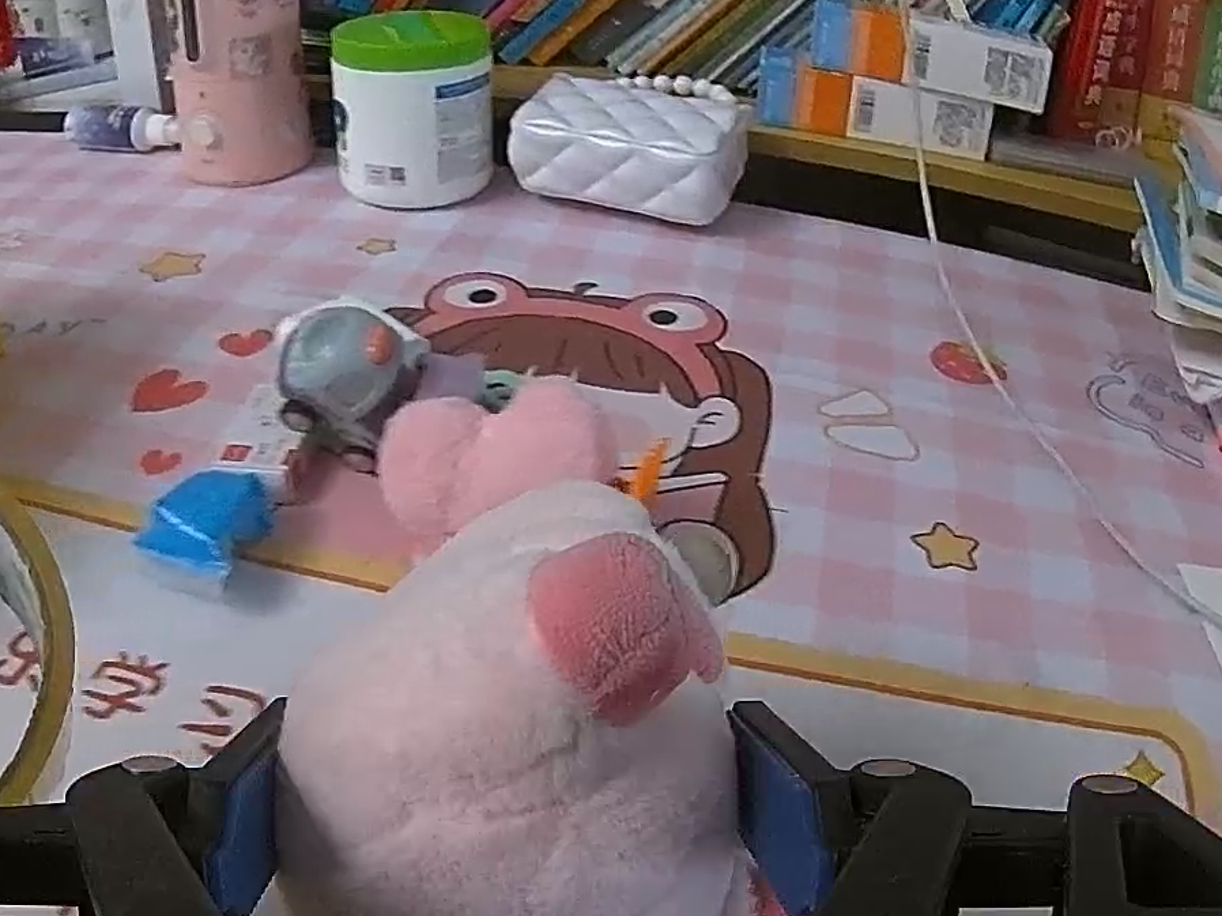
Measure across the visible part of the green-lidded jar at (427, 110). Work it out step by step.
Actual size ≈ 9.1 cm
Edges: (335, 112), (492, 109)
Size in the image = √((492 - 335)² + (112 - 109)²) = 157 px
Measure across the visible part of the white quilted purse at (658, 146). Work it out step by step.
Actual size ≈ 13.5 cm
Edges: (513, 116), (745, 164)
Size in the image = √((745 - 513)² + (164 - 116)²) = 237 px
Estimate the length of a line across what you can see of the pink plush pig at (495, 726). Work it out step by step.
Actual size ≈ 5.5 cm
Edges: (278, 777), (725, 673)
Size in the image = √((725 - 278)² + (777 - 673)²) = 459 px
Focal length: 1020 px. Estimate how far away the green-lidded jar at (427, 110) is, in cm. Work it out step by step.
Depth = focal length · actual size / size in the image = 1020 · 9.1 / 157 = 59.1 cm
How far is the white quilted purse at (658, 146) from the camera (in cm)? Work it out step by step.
Depth = focal length · actual size / size in the image = 1020 · 13.5 / 237 = 58.1 cm
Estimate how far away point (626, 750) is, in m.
0.107
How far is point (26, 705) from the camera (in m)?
0.295
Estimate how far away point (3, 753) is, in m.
0.281
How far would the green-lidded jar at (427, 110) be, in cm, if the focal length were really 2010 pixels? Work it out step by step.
Depth = focal length · actual size / size in the image = 2010 · 9.1 / 157 = 116.5 cm
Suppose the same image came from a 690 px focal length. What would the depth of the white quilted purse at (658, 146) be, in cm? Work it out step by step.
Depth = focal length · actual size / size in the image = 690 · 13.5 / 237 = 39.3 cm
